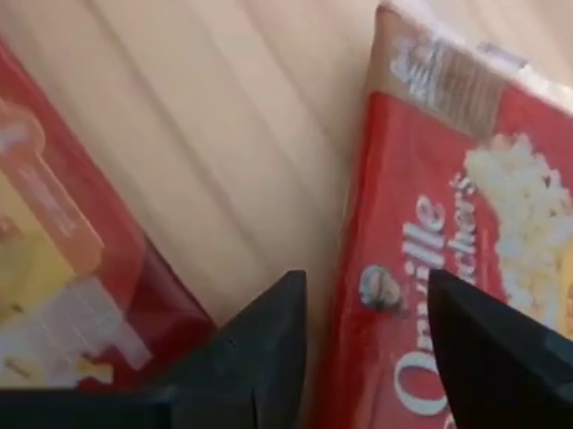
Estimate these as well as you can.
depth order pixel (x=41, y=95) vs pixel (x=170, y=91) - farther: Pixel (x=170, y=91).
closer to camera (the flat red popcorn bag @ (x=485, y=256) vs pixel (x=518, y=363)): Pixel (x=518, y=363).
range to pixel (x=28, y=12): 0.118 meters.
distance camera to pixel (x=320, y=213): 0.133 meters.
